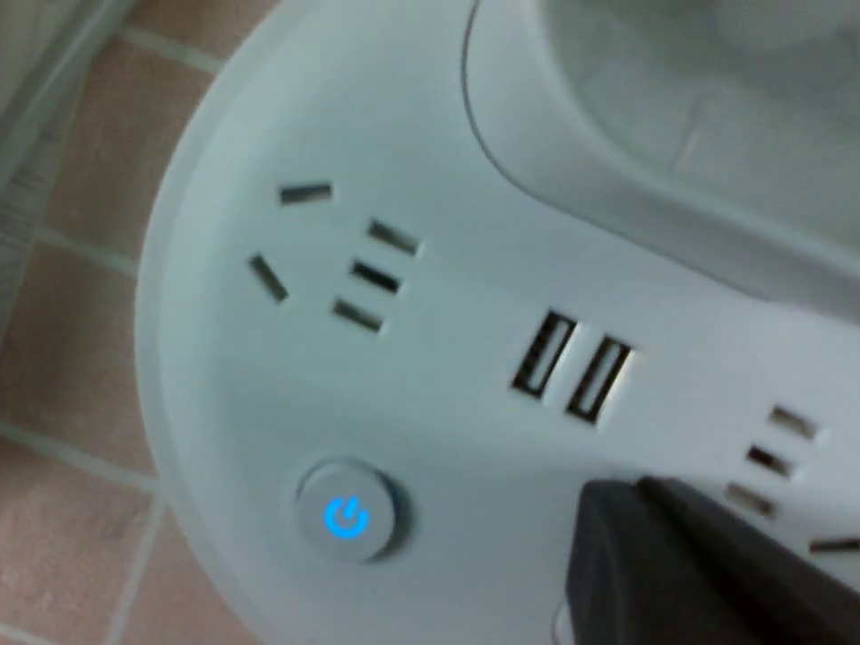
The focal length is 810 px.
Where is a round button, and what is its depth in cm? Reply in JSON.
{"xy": [345, 504], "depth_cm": 12.3}
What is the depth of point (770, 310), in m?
0.115
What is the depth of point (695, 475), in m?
0.121
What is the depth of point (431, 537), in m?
0.126
